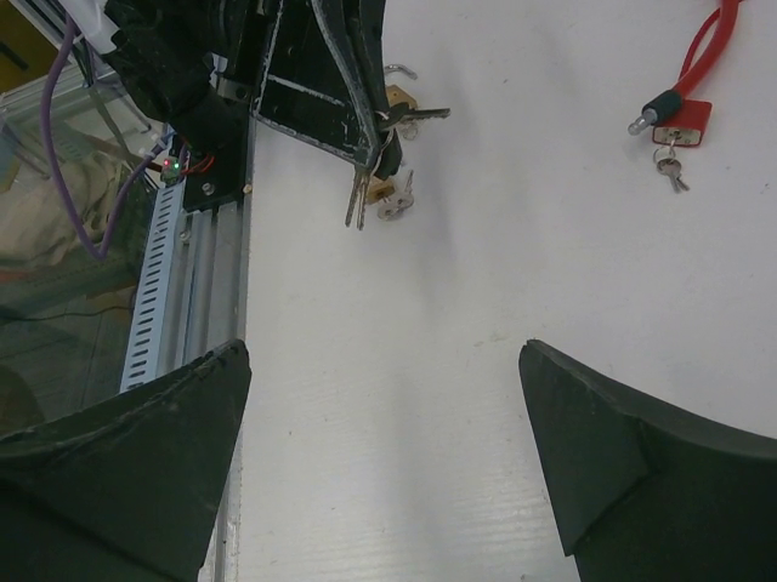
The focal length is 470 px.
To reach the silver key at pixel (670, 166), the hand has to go right.
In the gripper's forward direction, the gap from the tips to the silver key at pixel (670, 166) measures 22.0 centimeters.
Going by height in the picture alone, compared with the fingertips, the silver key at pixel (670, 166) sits higher.
